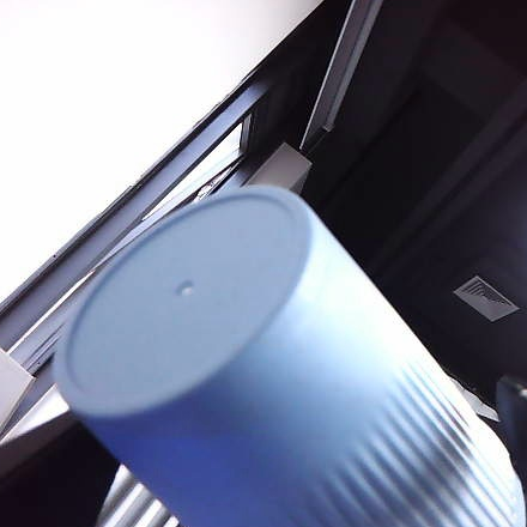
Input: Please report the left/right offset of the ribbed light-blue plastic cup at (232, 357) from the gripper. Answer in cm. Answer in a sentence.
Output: The lateral move that lines the hand up with the ribbed light-blue plastic cup is 1.3 centimetres left.
